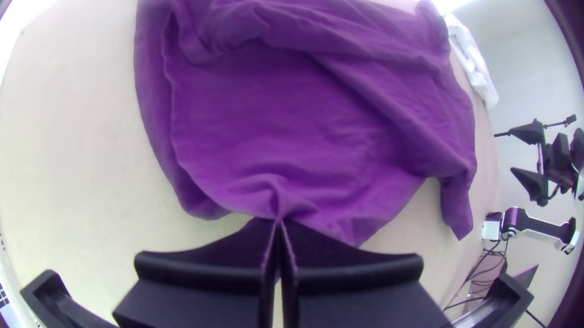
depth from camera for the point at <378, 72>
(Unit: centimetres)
19.9 centimetres
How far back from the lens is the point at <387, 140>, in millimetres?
197 millimetres
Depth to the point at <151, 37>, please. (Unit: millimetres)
140 millimetres
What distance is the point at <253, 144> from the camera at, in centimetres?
16.4 centimetres
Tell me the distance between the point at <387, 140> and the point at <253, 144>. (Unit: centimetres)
13.8 centimetres
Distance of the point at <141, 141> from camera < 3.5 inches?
no
